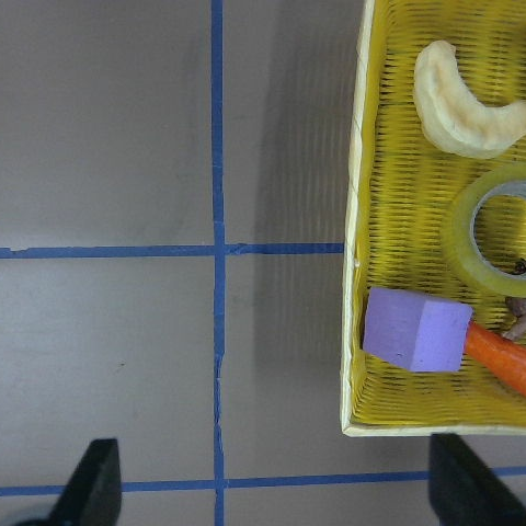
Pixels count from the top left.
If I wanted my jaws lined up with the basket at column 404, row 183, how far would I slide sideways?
right by 5.5 in
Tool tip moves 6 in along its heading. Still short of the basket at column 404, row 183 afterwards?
yes
